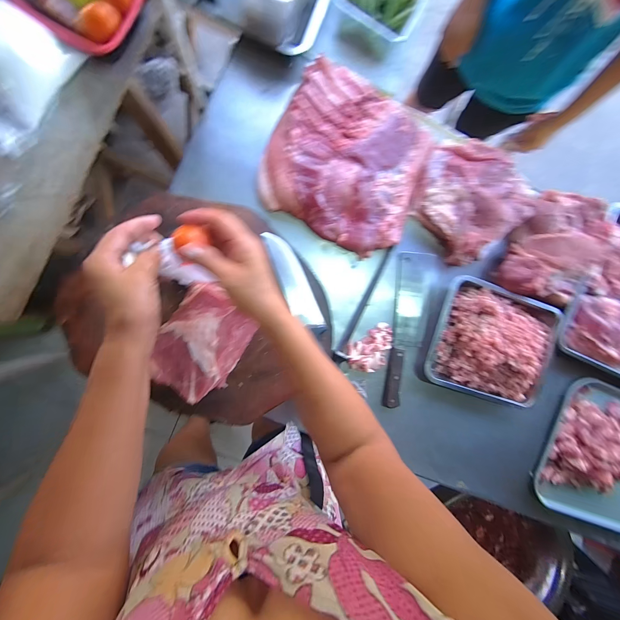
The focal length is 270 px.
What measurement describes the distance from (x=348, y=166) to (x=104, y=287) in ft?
1.625

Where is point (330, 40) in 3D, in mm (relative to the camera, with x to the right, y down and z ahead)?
(45, -593, 602)

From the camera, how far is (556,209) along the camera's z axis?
62.0 centimetres

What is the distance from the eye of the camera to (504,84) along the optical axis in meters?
0.721

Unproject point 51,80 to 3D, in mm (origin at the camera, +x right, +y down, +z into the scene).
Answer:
(-358, -317, 379)

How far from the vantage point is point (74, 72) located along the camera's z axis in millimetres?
392

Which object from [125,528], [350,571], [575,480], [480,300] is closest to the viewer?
[350,571]

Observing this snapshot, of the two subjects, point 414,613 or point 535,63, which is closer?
point 414,613

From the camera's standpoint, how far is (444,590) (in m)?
0.193

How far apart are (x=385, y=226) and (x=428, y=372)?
344mm

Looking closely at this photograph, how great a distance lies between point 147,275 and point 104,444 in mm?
172

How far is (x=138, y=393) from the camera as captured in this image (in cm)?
29.5

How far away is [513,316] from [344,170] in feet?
1.682

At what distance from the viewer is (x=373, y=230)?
1.963ft

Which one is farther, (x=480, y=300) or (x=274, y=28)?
(x=480, y=300)

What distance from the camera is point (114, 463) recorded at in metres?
0.271

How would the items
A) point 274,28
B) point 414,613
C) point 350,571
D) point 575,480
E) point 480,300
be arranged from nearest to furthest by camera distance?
point 414,613, point 350,571, point 274,28, point 480,300, point 575,480

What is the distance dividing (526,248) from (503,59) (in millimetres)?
476

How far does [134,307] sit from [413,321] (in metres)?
0.565

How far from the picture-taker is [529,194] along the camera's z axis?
24.32 inches

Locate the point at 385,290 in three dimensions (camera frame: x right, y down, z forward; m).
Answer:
(0.175, -0.045, 0.638)

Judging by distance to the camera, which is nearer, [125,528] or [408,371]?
[125,528]

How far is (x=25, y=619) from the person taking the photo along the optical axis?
197 millimetres
